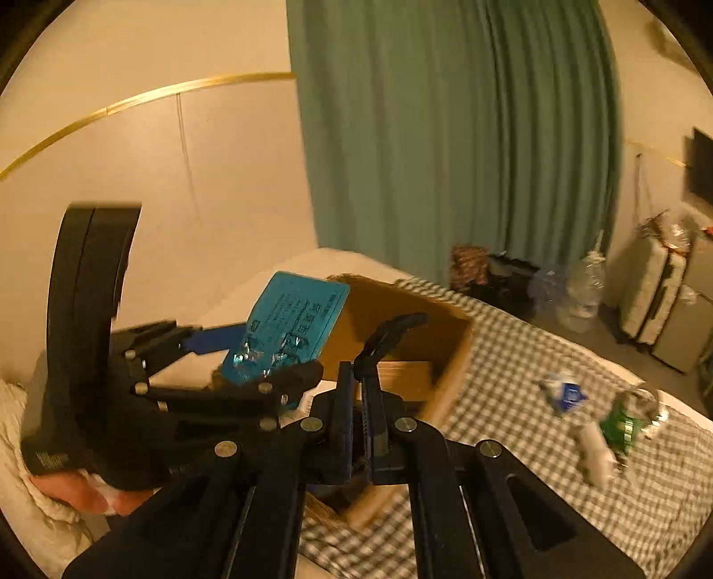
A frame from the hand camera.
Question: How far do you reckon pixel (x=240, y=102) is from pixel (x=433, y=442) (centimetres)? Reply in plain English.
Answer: Measured point to point, pixel (x=240, y=102) and pixel (x=433, y=442) are 73.4 cm apart.

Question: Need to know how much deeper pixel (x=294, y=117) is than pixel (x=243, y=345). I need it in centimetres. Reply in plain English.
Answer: Pixel (x=294, y=117) sits deeper in the scene than pixel (x=243, y=345), by 44.3 cm.

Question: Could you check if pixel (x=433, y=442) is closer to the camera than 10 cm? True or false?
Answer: true

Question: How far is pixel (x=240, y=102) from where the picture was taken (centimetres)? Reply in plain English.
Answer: The distance from the camera to pixel (x=240, y=102) is 49.5 cm.

